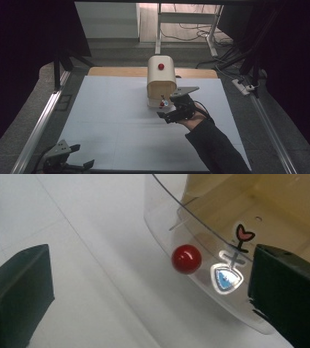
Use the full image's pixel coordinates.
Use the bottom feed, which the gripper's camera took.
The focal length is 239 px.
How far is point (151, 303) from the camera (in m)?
0.262
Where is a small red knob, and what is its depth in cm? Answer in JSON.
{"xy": [186, 258], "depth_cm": 13.2}
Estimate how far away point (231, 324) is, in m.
0.247
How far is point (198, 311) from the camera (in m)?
0.256
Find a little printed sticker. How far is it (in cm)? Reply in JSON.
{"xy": [228, 270], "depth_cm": 16.1}
